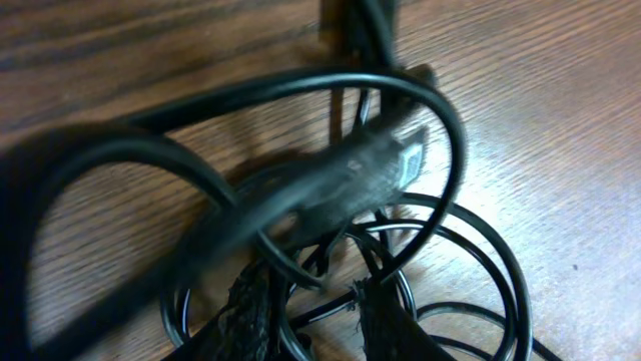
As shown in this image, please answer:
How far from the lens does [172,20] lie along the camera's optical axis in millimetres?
84

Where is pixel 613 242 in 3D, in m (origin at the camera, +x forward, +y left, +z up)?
(0.192, -0.174, -0.036)

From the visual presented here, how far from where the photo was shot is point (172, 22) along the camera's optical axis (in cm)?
8.5

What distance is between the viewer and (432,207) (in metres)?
0.124

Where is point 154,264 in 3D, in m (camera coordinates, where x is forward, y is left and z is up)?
(0.097, 0.050, -0.025)

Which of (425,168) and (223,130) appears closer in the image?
(223,130)

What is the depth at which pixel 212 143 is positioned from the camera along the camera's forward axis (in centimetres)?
9.5

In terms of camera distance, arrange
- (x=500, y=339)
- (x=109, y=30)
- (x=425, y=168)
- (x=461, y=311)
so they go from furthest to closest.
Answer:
(x=500, y=339), (x=461, y=311), (x=425, y=168), (x=109, y=30)

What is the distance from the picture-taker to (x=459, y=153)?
0.406ft

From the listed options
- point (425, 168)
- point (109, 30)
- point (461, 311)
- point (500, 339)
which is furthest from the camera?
point (500, 339)

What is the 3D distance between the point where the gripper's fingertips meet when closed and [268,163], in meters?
0.043

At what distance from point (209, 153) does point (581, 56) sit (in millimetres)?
165

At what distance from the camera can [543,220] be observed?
16.2cm

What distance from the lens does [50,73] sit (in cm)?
7.8

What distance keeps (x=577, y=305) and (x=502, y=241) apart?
0.103m

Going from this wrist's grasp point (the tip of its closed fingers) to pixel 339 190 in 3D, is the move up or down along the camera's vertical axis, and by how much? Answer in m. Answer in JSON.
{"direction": "up", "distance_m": 0.031}

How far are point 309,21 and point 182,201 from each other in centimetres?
6.6

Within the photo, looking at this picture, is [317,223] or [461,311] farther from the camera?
[461,311]

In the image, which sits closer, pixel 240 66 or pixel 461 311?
pixel 240 66

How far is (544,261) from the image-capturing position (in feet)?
0.559

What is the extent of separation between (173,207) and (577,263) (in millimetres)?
212

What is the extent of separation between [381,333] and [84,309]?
0.275 feet

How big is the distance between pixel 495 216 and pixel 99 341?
0.518ft

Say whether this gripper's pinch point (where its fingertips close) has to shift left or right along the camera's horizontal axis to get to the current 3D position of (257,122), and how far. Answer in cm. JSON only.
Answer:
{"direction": "left", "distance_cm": 1.8}

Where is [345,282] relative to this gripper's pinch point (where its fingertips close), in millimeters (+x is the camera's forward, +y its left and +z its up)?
(30, -10, -5)

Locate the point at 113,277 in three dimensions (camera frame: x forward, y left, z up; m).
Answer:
(0.094, 0.060, -0.028)

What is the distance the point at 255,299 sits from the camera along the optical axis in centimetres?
8.0
